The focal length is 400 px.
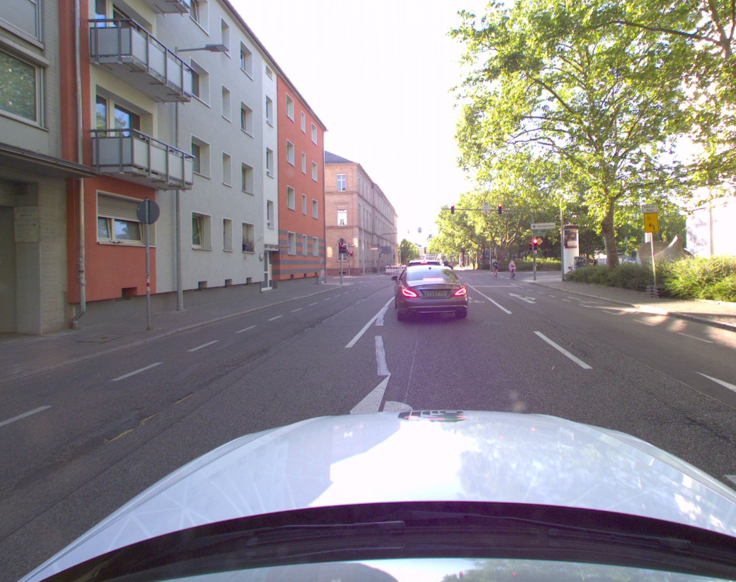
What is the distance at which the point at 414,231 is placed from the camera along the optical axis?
51176 mm

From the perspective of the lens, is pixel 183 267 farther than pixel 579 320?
Yes

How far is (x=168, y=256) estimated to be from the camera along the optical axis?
1394cm

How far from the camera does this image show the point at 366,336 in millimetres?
8449

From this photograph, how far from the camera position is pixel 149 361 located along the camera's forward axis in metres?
7.46

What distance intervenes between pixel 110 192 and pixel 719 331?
15294 mm

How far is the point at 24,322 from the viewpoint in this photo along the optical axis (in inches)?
403

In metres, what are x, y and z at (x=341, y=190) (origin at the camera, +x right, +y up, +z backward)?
(-3.50, 14.64, -58.28)

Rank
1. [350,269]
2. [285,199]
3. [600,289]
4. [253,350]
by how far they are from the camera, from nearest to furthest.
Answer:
[253,350] < [600,289] < [285,199] < [350,269]

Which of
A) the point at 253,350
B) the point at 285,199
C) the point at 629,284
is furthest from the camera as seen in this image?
the point at 285,199

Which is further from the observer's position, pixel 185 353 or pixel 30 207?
pixel 30 207

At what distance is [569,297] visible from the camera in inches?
609

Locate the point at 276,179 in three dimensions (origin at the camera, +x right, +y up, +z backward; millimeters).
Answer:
(-4924, 6181, -22750)

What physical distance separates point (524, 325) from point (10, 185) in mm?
11982

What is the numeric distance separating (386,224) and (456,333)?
68.3 metres

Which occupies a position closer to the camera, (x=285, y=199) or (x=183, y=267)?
(x=183, y=267)

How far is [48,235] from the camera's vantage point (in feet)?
33.4

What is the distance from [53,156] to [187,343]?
557cm

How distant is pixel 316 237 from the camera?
30.2m

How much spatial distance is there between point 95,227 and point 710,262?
18.1m

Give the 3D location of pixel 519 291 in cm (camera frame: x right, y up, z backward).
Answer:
(775, -3, -1936)

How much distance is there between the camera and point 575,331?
318 inches

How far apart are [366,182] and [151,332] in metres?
47.6
